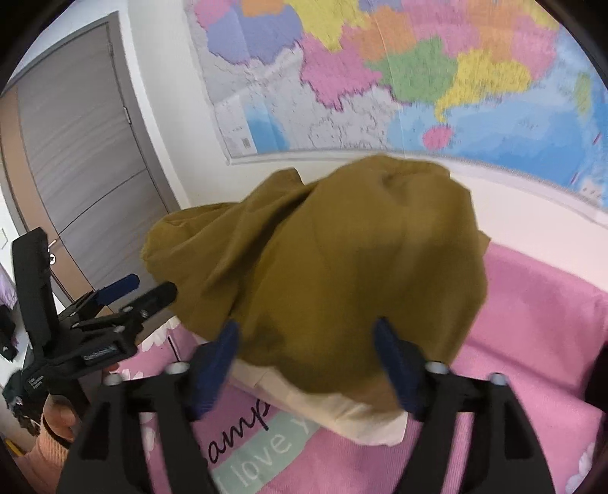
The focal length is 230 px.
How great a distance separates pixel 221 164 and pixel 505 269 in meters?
0.725

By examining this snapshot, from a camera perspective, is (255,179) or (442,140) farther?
(255,179)

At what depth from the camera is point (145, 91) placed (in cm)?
74.4

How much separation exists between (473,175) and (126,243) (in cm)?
146.0

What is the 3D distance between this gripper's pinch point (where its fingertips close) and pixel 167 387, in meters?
0.084

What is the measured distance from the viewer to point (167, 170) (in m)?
1.025

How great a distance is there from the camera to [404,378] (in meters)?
0.070

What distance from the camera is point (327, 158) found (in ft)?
1.122

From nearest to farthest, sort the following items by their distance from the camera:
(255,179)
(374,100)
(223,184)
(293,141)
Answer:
(374,100), (293,141), (255,179), (223,184)

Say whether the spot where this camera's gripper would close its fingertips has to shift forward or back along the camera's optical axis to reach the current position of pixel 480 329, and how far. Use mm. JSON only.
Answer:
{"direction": "forward", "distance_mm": 97}

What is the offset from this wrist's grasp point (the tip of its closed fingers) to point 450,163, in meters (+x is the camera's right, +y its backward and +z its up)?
(0.159, -0.076, 0.144)

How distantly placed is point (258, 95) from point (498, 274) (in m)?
0.475

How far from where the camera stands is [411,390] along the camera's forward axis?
6.5cm

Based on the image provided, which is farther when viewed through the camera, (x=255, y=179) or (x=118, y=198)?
(x=118, y=198)

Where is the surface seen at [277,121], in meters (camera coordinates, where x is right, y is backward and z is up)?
(-0.049, -0.361, 0.250)

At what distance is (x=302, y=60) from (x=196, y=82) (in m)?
0.411

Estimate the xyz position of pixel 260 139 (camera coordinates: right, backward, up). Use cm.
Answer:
(-9.4, -43.2, 25.2)

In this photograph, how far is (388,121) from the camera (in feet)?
0.751

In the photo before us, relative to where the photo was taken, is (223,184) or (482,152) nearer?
(482,152)

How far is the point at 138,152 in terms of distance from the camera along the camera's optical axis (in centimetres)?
89.7

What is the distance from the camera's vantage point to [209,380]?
69 millimetres

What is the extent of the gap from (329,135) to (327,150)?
26mm

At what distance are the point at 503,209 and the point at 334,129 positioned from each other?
245mm

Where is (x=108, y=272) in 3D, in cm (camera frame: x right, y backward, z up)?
(-113.5, -98.8, -6.3)

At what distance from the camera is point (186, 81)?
472 millimetres

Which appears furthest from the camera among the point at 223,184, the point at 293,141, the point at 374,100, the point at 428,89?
the point at 223,184

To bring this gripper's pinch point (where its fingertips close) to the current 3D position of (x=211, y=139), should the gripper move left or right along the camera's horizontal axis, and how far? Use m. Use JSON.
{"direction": "left", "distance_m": 0.277}
